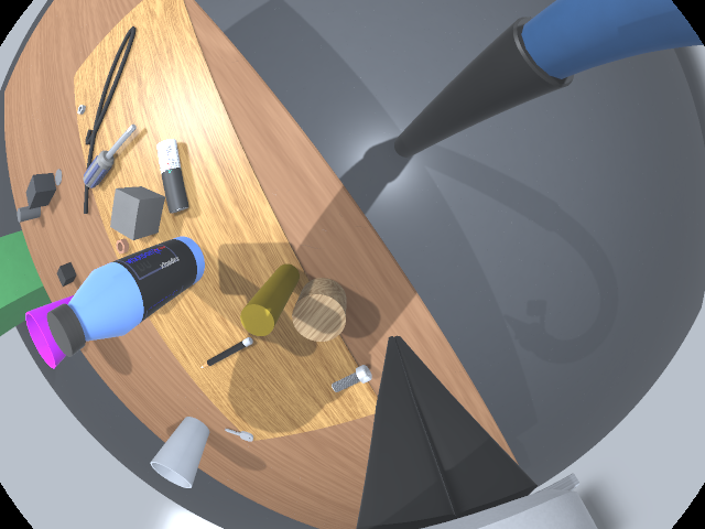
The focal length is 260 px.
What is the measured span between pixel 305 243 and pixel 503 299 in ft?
3.73

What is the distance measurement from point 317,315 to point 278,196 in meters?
0.11

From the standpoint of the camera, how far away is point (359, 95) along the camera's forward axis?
32.34 inches

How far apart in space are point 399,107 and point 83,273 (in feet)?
3.38

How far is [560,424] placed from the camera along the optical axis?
144.3cm

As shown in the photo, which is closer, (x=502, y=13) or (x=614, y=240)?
(x=502, y=13)

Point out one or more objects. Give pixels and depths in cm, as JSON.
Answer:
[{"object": "cylinder", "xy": [321, 310], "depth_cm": 20.2}, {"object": "bolt", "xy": [353, 378], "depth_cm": 25.3}, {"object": "pencil", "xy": [228, 352], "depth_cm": 25.1}, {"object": "block", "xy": [137, 212], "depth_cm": 17.4}, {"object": "bottle", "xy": [126, 293], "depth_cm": 12.2}, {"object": "nut", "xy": [122, 246], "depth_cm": 21.4}]

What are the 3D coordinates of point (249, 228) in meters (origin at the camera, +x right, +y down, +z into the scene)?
(-0.094, -0.033, 0.221)

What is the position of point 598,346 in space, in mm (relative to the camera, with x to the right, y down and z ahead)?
(1796, 599, 1199)

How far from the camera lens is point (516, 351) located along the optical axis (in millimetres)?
1153

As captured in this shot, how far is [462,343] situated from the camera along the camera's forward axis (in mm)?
1123

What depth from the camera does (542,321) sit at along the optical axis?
1.11 metres

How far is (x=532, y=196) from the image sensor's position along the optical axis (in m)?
0.93

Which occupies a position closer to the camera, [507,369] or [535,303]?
[535,303]

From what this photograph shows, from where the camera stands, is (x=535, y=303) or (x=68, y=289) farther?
(x=535, y=303)

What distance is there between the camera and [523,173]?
0.90 m

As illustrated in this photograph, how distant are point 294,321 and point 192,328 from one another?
0.485 ft

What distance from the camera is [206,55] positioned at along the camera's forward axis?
17.0 centimetres
